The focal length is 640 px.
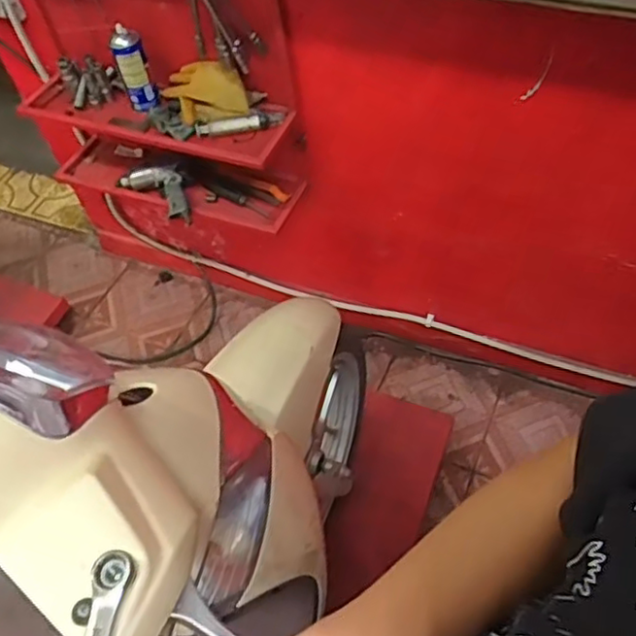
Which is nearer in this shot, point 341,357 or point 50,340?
point 50,340

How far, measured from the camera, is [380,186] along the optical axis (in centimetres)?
133.4

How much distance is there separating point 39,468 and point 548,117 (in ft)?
3.18

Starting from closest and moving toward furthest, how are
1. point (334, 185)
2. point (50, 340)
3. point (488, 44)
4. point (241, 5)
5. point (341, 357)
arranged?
point (50, 340)
point (488, 44)
point (241, 5)
point (341, 357)
point (334, 185)

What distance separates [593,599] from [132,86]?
1272 mm

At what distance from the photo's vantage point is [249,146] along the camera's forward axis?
1255 millimetres

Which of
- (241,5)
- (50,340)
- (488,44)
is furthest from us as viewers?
(241,5)

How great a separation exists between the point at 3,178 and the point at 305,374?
1.86 m

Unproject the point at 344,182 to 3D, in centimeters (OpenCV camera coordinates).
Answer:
(5.7, -29.6, 136.9)

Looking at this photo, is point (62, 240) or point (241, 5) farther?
point (62, 240)

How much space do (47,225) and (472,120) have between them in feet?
5.23

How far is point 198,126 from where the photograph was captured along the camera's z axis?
1249 millimetres

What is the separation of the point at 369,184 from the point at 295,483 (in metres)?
0.81

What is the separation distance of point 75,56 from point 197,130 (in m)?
0.41

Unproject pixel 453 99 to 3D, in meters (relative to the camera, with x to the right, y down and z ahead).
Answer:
(0.238, -0.383, 1.086)

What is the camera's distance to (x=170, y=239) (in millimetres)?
1870

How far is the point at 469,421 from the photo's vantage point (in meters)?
1.64

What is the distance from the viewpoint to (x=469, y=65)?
3.298 feet

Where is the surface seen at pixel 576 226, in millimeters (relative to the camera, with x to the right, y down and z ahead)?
(517, -183, 1251)

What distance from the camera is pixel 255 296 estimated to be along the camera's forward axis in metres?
1.93

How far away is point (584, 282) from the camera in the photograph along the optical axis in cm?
135.7

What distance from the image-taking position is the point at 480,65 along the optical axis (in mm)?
997
